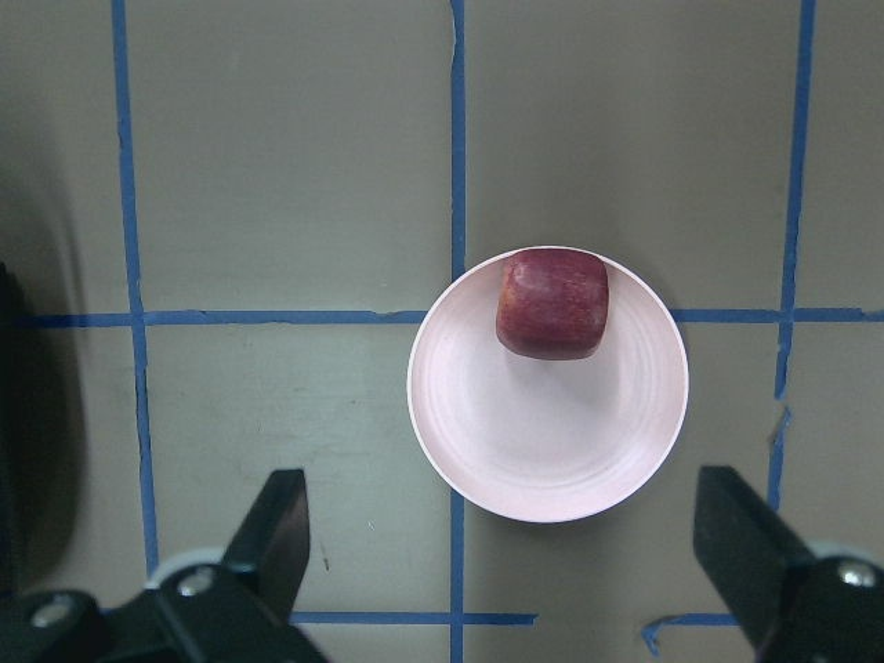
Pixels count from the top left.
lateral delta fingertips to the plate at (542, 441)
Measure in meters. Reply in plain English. Something like 0.047m right.
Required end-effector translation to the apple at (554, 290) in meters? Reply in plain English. It needs 0.044m right, 0.013m up and 0.238m forward.
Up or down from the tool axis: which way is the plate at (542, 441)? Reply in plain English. It's down.
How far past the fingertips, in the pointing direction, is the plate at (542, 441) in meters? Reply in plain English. Roughly 0.302m ahead of the tips.
